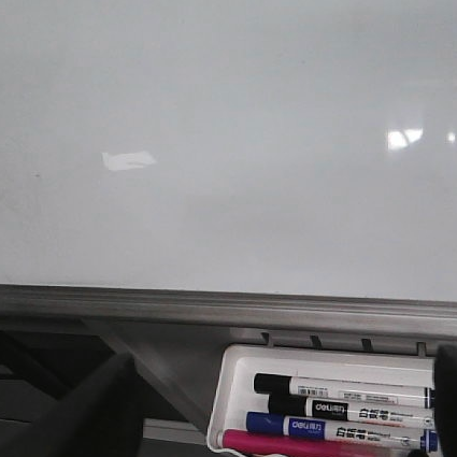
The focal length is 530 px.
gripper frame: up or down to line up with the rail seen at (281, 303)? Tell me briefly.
It's down in the gripper's frame.

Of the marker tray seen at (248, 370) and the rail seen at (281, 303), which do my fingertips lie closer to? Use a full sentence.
Checking the marker tray seen at (248, 370) against the rail seen at (281, 303), the one nearer my gripper is the rail.

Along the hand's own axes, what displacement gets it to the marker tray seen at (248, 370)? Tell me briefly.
Go 2.7 cm left, 18.7 cm down and 28.4 cm forward.

